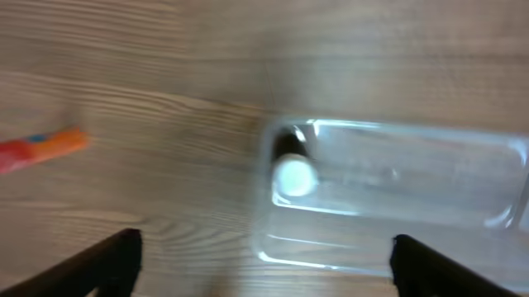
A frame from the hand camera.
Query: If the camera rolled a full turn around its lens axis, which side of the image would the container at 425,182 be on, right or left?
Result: Right
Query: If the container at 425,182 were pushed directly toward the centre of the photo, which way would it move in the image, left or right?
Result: Left
